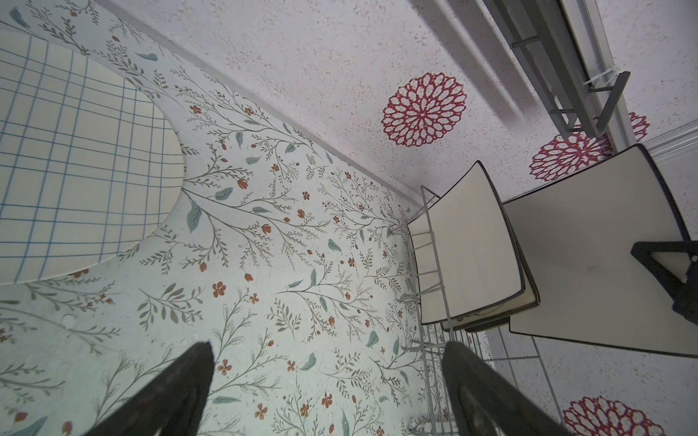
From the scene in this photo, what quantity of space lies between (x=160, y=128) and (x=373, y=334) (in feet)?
1.417

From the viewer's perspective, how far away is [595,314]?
346 mm

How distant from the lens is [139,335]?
0.777ft

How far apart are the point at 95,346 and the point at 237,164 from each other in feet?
0.841

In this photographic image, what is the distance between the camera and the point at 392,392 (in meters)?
0.396

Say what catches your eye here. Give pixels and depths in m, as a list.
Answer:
- upright white black-rimmed plate (596, 245): 0.364 m
- round grid-lined plate (75, 170): 0.254 m

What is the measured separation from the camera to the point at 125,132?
11.75 inches

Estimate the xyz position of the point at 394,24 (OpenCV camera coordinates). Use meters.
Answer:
(0.108, -0.293, 0.397)

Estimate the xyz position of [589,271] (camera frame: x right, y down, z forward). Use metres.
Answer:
(0.387, 0.076, 0.362)

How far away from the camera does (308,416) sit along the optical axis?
30.3 cm

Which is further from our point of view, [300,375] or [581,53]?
[581,53]

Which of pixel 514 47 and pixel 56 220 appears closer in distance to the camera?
pixel 56 220

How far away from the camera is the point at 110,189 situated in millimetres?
267

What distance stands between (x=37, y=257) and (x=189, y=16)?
1.244ft

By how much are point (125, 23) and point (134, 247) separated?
0.326 m

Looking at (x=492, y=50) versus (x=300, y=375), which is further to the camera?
(x=492, y=50)

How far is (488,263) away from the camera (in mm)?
360

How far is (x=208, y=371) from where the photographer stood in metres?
0.083
